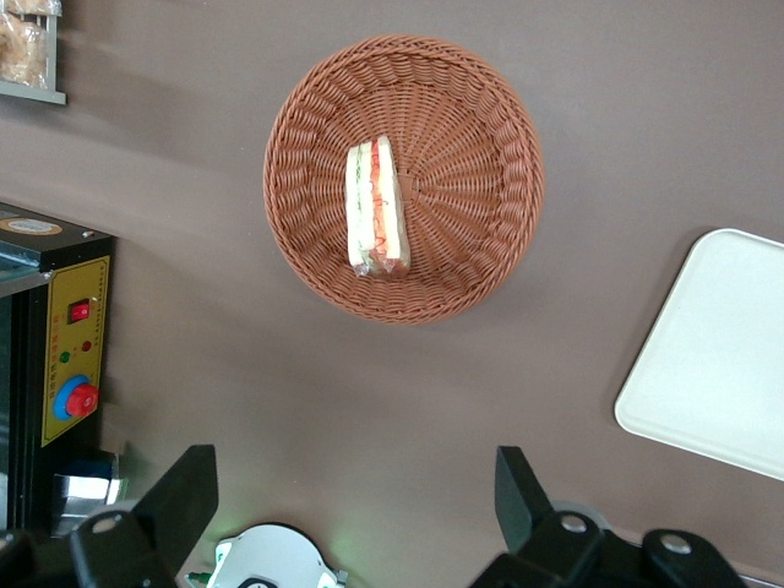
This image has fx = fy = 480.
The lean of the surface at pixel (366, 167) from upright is 44 degrees.
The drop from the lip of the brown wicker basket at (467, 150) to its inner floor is 1.8 in.
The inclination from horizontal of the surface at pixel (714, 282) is 1 degree.
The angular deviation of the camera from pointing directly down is 17 degrees.
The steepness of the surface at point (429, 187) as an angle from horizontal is 2 degrees.
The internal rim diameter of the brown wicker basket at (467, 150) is 10.9 in.
